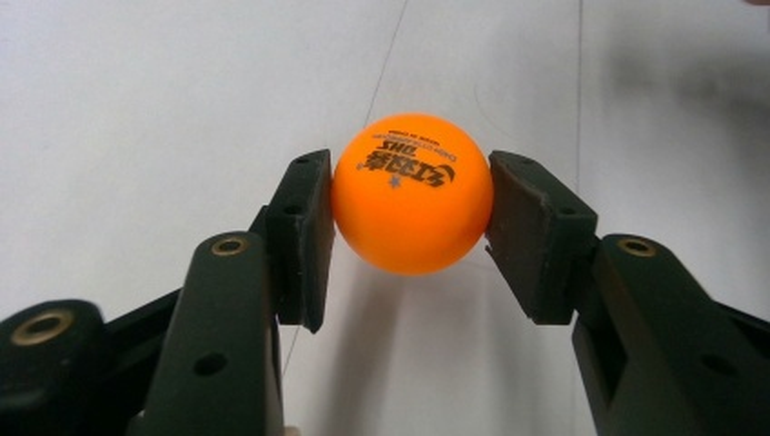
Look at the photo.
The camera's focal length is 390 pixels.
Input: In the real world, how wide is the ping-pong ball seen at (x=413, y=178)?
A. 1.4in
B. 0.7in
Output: A
